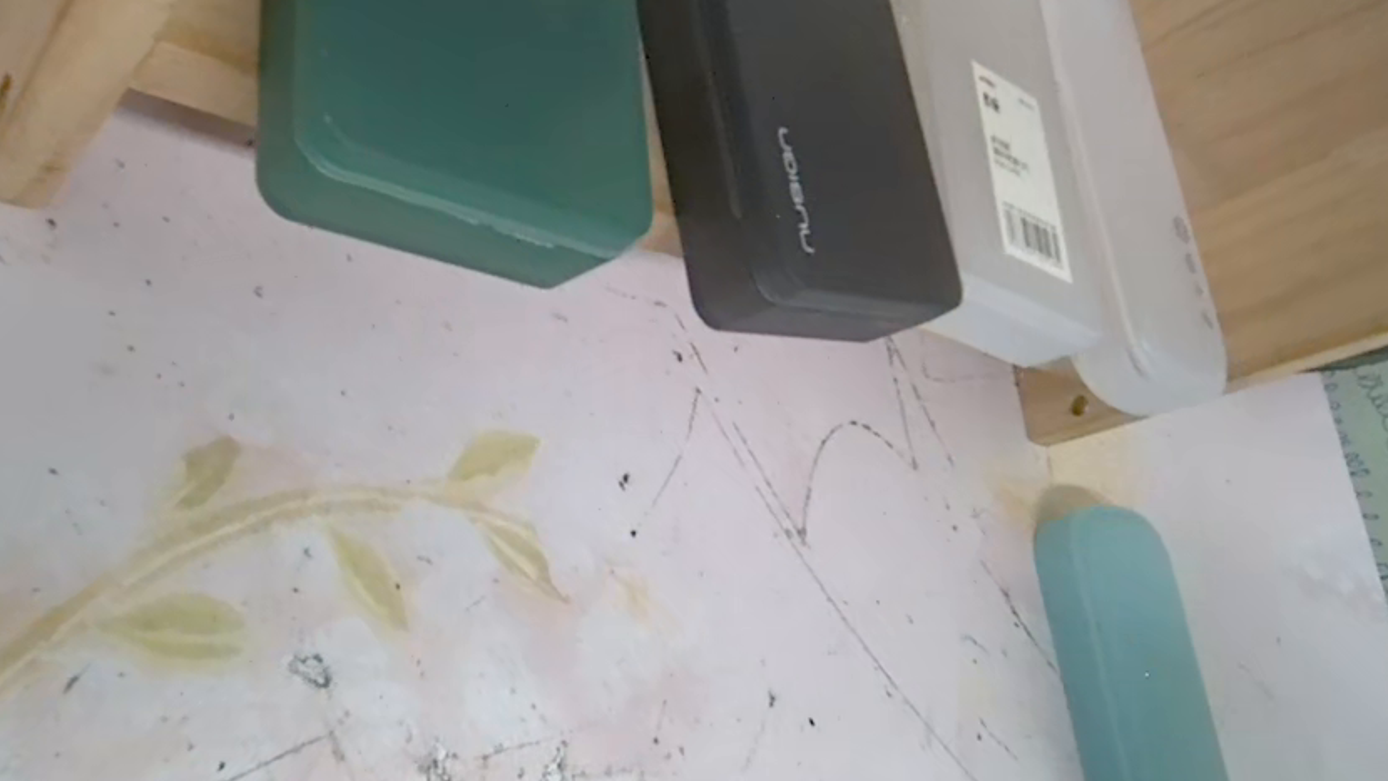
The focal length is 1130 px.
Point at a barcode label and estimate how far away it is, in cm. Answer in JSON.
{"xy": [1010, 111], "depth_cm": 31.5}
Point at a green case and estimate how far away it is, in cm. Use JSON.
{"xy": [454, 89], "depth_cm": 18.9}
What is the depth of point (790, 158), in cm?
24.1
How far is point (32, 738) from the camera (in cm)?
20.2
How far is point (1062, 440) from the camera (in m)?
0.453
